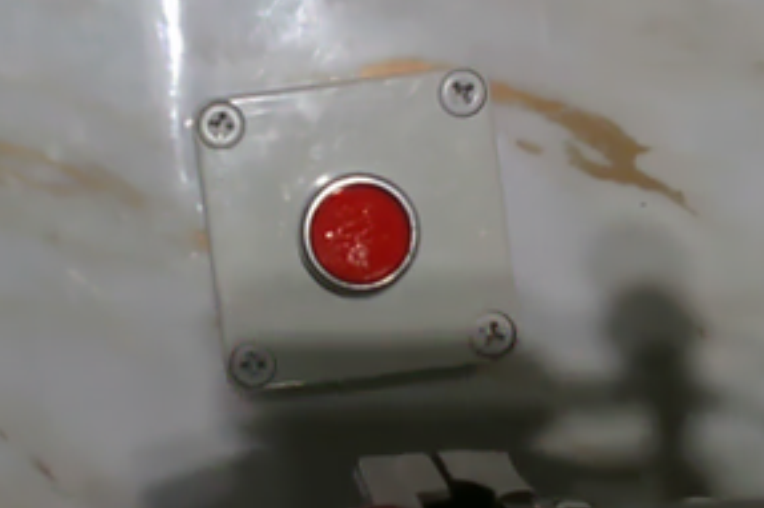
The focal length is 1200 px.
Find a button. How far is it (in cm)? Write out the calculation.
Position in the image: (363, 232)
Edges: (359, 179), (359, 291)
Size in the image = 291 - 179 = 112 px
True size ≈ 2.7 cm
Depth = focal length · true size / size in the image = 1200 · 2.7 / 112 = 28.9 cm
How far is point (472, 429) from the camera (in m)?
0.382
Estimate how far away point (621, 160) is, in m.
0.378
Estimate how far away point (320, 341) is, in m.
0.295
